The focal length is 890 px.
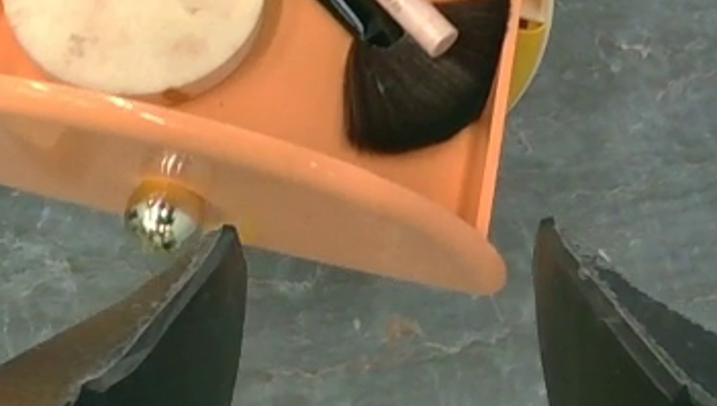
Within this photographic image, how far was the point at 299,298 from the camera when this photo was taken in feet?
1.511

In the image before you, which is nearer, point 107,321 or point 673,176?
point 107,321

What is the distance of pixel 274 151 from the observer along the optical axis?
8.95 inches

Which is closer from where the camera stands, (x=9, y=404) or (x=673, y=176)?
(x=9, y=404)

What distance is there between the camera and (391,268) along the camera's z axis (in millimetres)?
289

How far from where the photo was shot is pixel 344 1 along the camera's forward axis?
0.314 meters

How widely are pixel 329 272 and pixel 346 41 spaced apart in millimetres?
178

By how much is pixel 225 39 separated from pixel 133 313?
0.205 meters

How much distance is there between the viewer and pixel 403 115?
0.979 feet

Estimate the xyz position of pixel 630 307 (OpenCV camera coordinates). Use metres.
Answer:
(0.032, 0.012, 0.104)

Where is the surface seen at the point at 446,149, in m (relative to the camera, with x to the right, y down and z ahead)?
(0.031, -0.019, 0.306)

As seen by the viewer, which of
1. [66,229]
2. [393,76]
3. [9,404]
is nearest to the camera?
[9,404]

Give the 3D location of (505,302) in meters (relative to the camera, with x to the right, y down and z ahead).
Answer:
(0.079, 0.053, 0.473)

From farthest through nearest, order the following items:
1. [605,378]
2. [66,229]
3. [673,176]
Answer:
[673,176]
[66,229]
[605,378]

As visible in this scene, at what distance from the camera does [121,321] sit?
104 millimetres

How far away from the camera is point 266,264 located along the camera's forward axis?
1.528ft

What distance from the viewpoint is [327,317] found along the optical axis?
0.458 m

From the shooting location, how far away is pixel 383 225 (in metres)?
0.251

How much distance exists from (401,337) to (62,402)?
1.272ft

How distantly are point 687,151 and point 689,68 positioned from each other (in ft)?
0.205

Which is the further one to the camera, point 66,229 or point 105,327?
point 66,229
